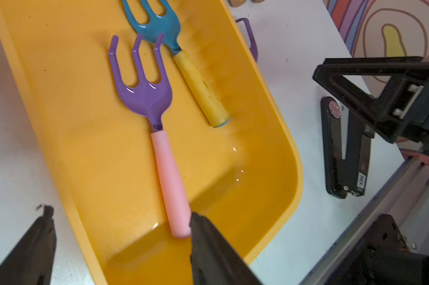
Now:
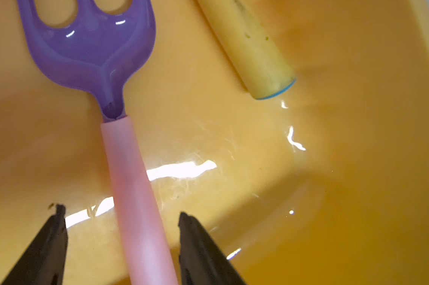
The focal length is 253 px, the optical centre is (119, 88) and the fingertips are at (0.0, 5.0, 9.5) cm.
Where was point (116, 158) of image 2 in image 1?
[159, 150]
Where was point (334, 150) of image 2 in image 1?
[249, 152]
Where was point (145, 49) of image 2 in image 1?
[169, 100]
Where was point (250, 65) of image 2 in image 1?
[211, 111]
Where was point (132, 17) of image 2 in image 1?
[162, 85]
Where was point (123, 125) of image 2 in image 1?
[162, 134]
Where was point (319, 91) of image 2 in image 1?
[239, 123]
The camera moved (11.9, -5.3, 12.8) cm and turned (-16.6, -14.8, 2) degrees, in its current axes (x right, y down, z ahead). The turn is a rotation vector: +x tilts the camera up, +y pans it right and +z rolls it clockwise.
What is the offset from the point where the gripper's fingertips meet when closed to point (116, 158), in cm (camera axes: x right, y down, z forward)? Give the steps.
Match in image 1: (159, 150)
Lens distortion: small
Corrected for the turn = (159, 150) rotated by (16.6, 14.8, -2) degrees = (230, 74)
Disparity in x = 230 - 116 = 114 px
Pixels from centre = 230 - 119 = 111 px
Depth = (focal length * move right - pixels from centre * move ahead) / disparity = (253 * 11.9 - 111 * 12.8) / 114 = (3010.7 - 1420.8) / 114 = 1589.9 / 114 = 13.9 cm
Right of the camera ≈ -0.2 cm
Down from the camera ≈ 3.6 cm
Offset = (right, down, depth) - fingertips = (-0.2, 3.6, 13.9) - (0.0, 5.0, 9.5) = (-0.2, -1.4, 4.4) cm
Between the fingers? no
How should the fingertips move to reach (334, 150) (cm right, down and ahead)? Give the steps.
Match in image 1: (249, 152)
Lens distortion: small
Corrected for the turn = (249, 152) rotated by (16.6, 14.8, -2) degrees = (342, 75)
Disparity in y = 75 - 150 = -75 px
Pixels from centre = 75 - 88 = -13 px
Depth = (focal length * move down - pixels from centre * move ahead) / disparity = (253 * (-5.3) - (-13) * 12.8) / (-75) = (-1340.9 - (-166.4)) / (-75) = -1174.5 / (-75) = 15.7 cm
Right of the camera ≈ 13.4 cm
Down from the camera ≈ 3.6 cm
Offset = (right, down, depth) - fingertips = (13.4, 3.6, 15.7) - (0.0, 5.0, 9.5) = (13.4, -1.4, 6.2) cm
Between the fingers? no
